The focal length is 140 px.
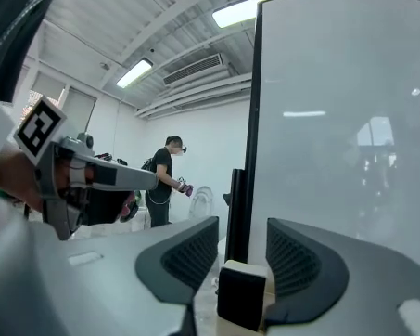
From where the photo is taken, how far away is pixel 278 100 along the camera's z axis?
0.21 meters

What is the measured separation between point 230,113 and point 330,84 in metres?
2.32

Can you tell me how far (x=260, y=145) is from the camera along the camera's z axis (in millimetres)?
229

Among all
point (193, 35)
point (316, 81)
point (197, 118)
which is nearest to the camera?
point (316, 81)

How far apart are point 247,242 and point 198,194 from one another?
1.86 metres

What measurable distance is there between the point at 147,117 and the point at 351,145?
15.199ft

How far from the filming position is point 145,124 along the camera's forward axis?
13.351 feet

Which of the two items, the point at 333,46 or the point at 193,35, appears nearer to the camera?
the point at 333,46

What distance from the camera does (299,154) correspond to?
0.617 ft

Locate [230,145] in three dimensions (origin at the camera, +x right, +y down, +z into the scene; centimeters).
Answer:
(32.9, -37.3, 226.7)

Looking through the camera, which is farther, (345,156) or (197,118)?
(197,118)

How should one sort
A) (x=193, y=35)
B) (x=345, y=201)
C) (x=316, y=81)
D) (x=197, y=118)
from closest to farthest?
(x=345, y=201)
(x=316, y=81)
(x=193, y=35)
(x=197, y=118)

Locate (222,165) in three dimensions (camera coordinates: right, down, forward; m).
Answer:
(0.211, -0.036, 2.316)

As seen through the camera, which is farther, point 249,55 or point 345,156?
point 249,55

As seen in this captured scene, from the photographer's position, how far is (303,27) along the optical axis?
0.18 m

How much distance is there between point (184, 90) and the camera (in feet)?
7.95

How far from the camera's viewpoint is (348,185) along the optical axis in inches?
5.57

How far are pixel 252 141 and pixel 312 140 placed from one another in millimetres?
102

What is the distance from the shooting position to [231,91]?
2164 mm

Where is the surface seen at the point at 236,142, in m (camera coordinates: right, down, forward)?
(0.427, -0.410, 2.200)

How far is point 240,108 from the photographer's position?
7.276 feet

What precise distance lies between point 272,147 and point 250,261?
204 mm

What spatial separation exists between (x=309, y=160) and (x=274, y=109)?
109 millimetres
